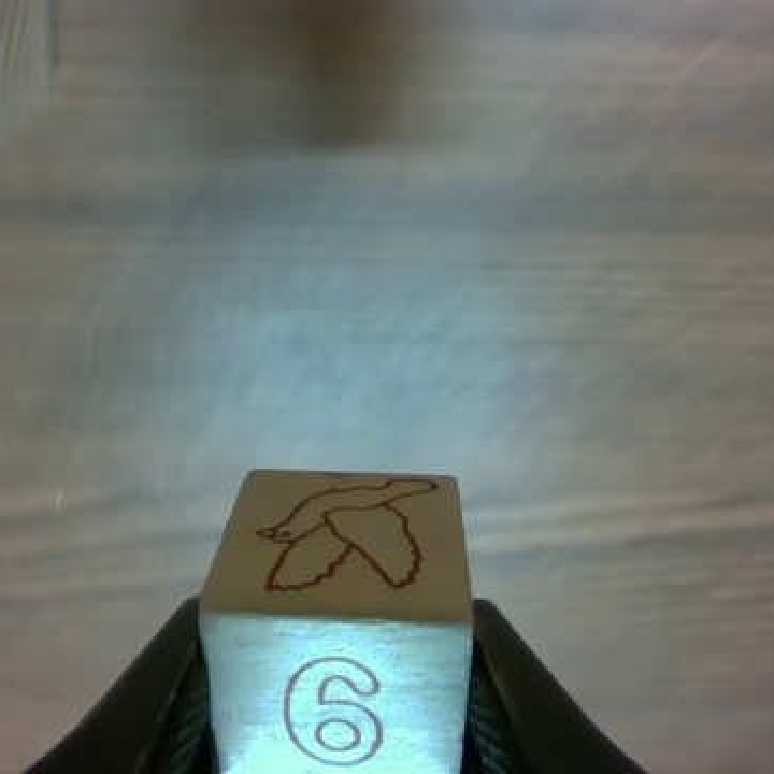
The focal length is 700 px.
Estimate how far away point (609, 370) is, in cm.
17.3
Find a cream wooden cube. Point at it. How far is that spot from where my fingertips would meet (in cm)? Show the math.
Where the fingertips would meet: pixel (334, 640), depth ≈ 9.5 cm
Cream wooden cube: pixel (334, 605), depth ≈ 7.5 cm
Forward = object depth - fingertip depth = 7.5 - 9.5 = -2.0 cm
Right of the fingertips ≈ 0.0 cm
Down from the fingertips ≈ -1.1 cm
Distance = √(forward² + right² + down²) = √((-2.0)² + 0.0² + (-1.1)²) = 2.3 cm
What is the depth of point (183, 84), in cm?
13.6
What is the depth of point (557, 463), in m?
0.192
